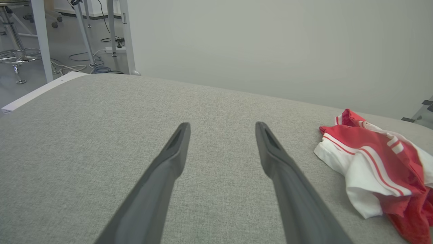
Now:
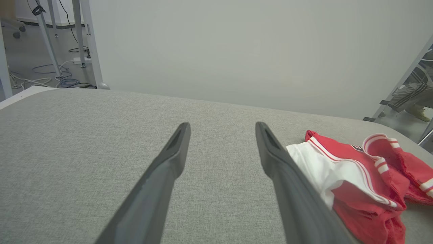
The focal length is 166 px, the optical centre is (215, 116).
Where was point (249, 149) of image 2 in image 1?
[285, 141]
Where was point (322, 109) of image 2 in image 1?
[357, 107]
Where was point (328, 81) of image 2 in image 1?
[367, 76]
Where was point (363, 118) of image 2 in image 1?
[401, 118]
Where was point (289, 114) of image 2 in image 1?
[324, 108]
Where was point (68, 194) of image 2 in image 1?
[118, 169]
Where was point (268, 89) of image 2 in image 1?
[299, 82]
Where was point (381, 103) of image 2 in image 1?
[424, 103]
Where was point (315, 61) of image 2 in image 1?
[355, 53]
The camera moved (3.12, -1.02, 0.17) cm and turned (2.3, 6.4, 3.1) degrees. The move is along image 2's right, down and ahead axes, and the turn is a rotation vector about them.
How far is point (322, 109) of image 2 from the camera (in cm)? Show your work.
In image 1: (357, 107)
Lens distortion: small
Corrected for the turn = (357, 107) rotated by (-2.3, -6.4, -3.1) degrees = (327, 108)
Parallax in x = 327 - 322 = 5 px, too small to triangulate
Depth by eye ≈ 71.3 cm
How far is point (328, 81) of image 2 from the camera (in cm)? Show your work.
In image 1: (367, 76)
Lens distortion: too large to triangulate
Depth by eye ≈ 64.0 cm
